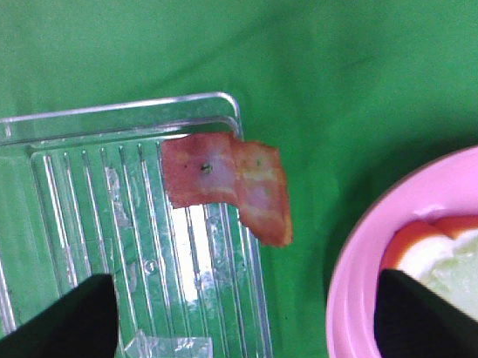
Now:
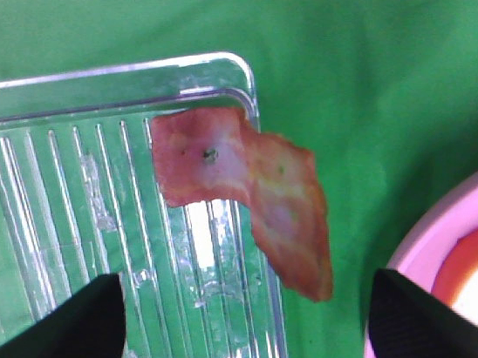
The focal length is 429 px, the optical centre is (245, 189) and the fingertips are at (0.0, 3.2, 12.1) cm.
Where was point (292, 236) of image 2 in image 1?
[266, 206]
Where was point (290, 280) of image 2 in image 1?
[265, 238]
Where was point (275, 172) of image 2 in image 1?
[254, 164]
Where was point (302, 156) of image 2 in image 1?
[271, 150]
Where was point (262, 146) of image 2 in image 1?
[246, 149]
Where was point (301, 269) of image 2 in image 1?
[272, 228]
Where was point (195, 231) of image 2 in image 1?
[195, 228]
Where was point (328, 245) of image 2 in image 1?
[289, 208]
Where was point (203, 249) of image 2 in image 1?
[201, 242]
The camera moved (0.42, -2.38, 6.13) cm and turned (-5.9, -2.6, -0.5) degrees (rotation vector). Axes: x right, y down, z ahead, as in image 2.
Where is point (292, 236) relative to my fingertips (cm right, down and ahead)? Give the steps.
In image 1: (266, 206)
Lens distortion: small
Corrected for the turn = (266, 206) rotated by (5.9, 2.6, 0.5) degrees = (286, 162)
Parallax in y = 162 − 236 = -74 px
Pixels from centre = 162 − 189 = -27 px
Depth = (focal length × move down − pixels from centre × move ahead) ÷ parallax = (429 × (-2.38) − (-27) × 6.13) ÷ (-74) = (-1021.02 − (-165.51)) ÷ (-74) = -855.51 ÷ (-74) = 11.6 cm
Right of the camera = (x − centre x) × depth ÷ focal length = (292 − 245) × 11.6 ÷ 429 = 1.3 cm
Down from the camera = (y − centre y) × depth ÷ focal length = (236 − 189) × 11.6 ÷ 429 = 1.3 cm
Offset = (right, down, depth) − fingertips = (1.3, 1.3, 11.6) − (0.0, 3.2, 12.1) = (1.3, -1.9, -0.5) cm
Would closing now pinch that exact spot? no
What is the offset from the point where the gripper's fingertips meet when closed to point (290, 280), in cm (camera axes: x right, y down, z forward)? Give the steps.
In image 1: (265, 238)
Lens distortion: small
Corrected for the turn = (265, 238) rotated by (5.9, 2.6, 0.5) degrees = (284, 194)
Parallax in y = 194 − 280 = -86 px
Pixels from centre = 194 − 189 = 5 px
Depth = (focal length × move down − pixels from centre × move ahead) ÷ parallax = (429 × (-2.38) − 5 × 6.13) ÷ (-86) = (-1021.02 − 30.65) ÷ (-86) = -1051.67 ÷ (-86) = 12.2 cm
Right of the camera = (x − centre x) × depth ÷ focal length = (290 − 245) × 12.2 ÷ 429 = 1.3 cm
Down from the camera = (y − centre y) × depth ÷ focal length = (280 − 189) × 12.2 ÷ 429 = 2.6 cm
Offset = (right, down, depth) − fingertips = (1.3, 2.6, 12.2) − (0.0, 3.2, 12.1) = (1.3, -0.6, 0.1) cm
Would closing now pinch that exact spot? yes
